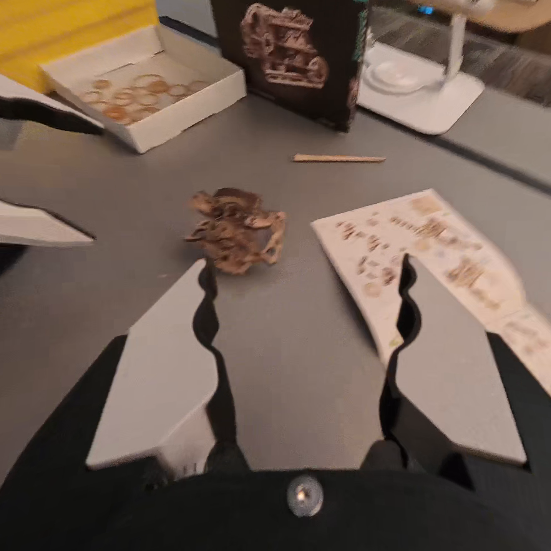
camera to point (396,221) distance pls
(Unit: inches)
Looks like 11.7 inches.
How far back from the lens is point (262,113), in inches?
Approximately 16.1 inches.
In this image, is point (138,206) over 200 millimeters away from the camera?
Yep.
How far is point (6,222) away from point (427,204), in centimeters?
Close to 32.6 centimeters.
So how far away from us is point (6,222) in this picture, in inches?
Somewhere near 6.7 inches.
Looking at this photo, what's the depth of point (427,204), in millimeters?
308 millimeters, roughly.
